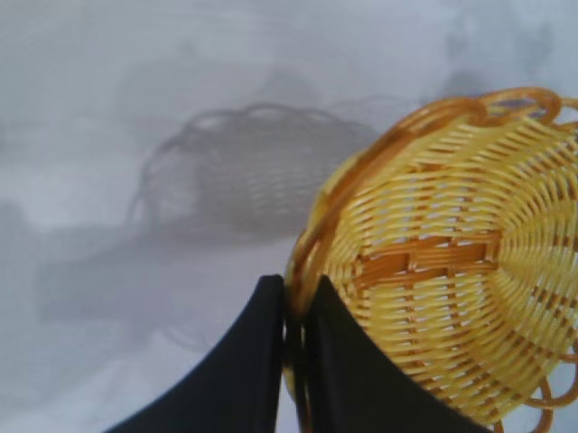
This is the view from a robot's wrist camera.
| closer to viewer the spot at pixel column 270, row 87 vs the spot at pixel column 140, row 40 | spot at pixel column 140, row 40 |
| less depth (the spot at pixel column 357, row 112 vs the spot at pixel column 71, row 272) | spot at pixel column 71, row 272 |
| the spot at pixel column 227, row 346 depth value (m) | 0.086 |
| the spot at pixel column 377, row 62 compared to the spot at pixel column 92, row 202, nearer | spot at pixel column 92, row 202 |
